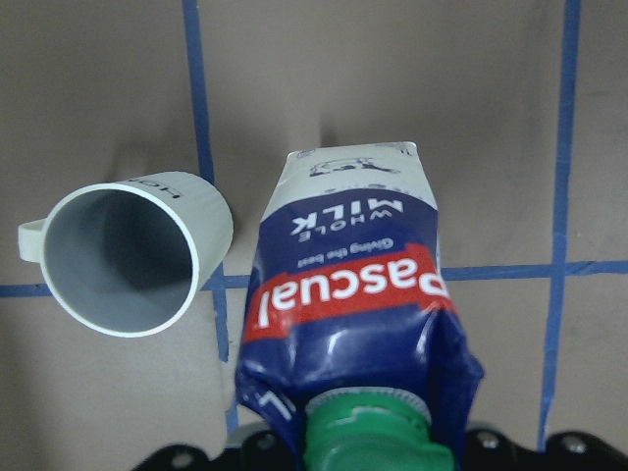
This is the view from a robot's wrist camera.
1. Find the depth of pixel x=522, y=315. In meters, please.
Somewhere near 0.331 m.
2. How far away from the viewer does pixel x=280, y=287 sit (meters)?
Roughly 0.134 m from the viewpoint.
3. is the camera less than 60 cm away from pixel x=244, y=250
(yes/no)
yes
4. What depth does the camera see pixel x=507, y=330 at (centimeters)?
About 33.4 cm.
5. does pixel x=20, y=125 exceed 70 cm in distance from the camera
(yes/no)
no
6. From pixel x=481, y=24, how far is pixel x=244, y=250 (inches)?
Around 8.6 in.
